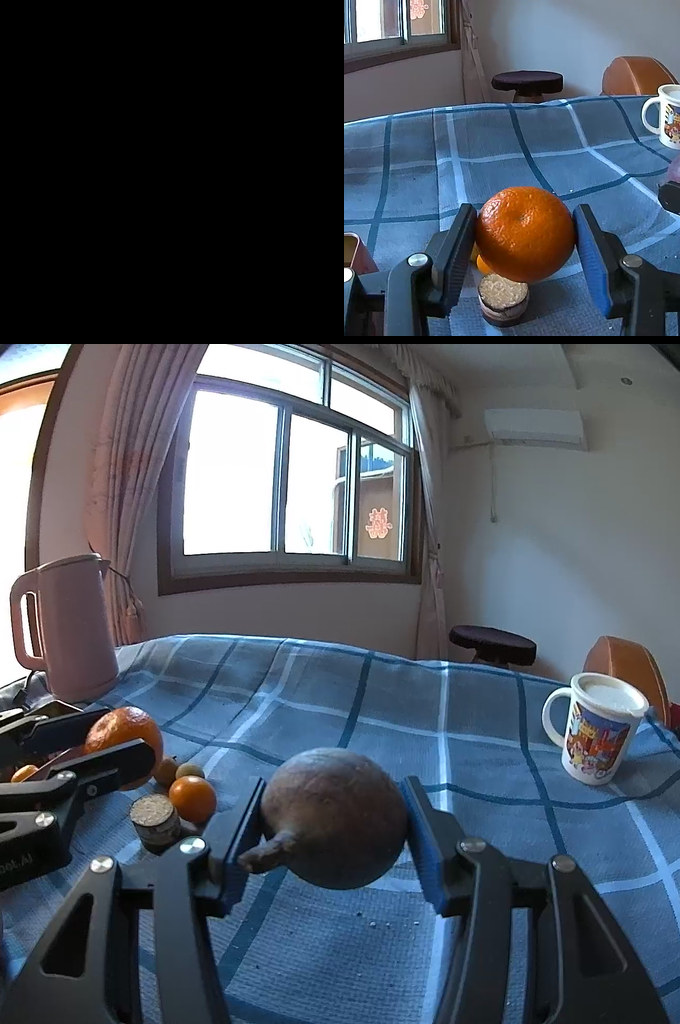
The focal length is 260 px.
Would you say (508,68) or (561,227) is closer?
(561,227)

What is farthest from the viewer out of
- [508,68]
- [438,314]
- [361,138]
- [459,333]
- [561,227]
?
[508,68]

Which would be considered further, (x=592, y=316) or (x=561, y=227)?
(x=592, y=316)

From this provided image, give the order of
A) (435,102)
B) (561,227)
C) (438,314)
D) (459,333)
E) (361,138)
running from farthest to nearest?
(435,102), (361,138), (459,333), (561,227), (438,314)

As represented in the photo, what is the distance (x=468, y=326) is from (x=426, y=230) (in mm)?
118

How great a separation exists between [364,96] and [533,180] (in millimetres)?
1316

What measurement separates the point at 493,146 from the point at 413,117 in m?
0.140

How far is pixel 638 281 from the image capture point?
6.6 cm

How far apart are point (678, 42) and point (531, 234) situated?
2.661m

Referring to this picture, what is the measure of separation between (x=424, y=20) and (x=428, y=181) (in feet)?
6.664

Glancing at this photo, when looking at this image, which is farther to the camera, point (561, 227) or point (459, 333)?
point (459, 333)

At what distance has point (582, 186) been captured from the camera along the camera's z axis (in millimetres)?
311

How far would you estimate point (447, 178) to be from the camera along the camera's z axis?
323 millimetres

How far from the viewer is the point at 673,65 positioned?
79.31 inches

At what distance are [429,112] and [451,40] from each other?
2054mm

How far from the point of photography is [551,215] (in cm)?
10.7

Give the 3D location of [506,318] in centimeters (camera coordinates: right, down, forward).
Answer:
(-0.4, 9.9, 15.1)

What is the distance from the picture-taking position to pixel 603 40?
2.113m

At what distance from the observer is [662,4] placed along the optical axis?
1.762 meters

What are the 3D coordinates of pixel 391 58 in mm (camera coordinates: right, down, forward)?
(-761, -662, 1401)

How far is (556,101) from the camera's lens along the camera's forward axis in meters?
0.457

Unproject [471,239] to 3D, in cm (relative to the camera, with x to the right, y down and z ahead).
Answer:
(-1.7, 3.0, 10.7)

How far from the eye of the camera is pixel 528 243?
10.0 centimetres
